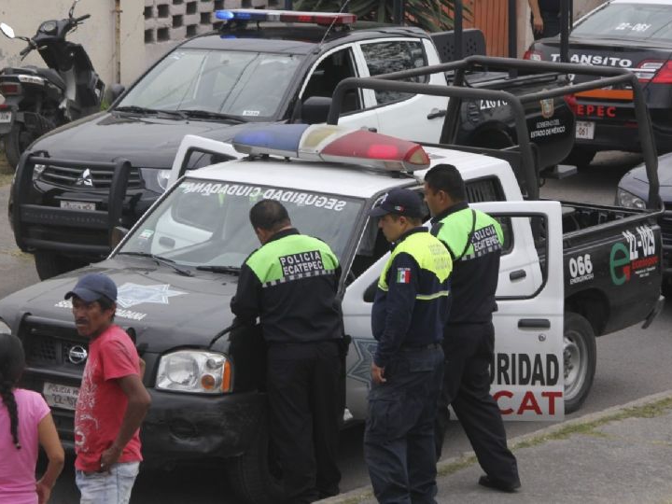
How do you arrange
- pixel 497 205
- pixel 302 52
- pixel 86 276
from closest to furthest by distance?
pixel 86 276 < pixel 497 205 < pixel 302 52

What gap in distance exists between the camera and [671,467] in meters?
15.0

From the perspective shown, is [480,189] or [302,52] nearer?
[480,189]

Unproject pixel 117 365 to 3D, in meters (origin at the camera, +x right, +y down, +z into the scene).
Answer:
(-0.84, 0.43, 11.10)

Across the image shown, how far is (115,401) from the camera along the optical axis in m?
11.3

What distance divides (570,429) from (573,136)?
12.6m

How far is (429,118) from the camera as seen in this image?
25456 millimetres

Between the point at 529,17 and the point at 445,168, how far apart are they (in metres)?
33.8

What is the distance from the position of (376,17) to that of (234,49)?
1046 cm

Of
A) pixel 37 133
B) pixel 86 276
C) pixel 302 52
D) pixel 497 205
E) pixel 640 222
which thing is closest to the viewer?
pixel 86 276

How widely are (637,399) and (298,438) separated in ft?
16.5

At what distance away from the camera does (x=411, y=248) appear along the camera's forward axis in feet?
41.1

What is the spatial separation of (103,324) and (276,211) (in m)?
2.29

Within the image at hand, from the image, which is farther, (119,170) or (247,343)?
(119,170)

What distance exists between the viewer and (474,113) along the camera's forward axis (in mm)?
26614

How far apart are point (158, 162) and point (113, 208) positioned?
2270 mm

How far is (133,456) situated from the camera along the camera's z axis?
1132 cm

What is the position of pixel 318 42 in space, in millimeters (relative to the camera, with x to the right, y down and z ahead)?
(-143, -1738, 24093)

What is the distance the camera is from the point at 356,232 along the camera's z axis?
14954 mm

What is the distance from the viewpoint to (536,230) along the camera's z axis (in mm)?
17411

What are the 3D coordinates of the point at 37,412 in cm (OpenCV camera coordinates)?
(-106, 57, 1036)

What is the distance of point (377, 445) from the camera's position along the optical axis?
12.9 metres

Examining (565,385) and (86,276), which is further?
(565,385)
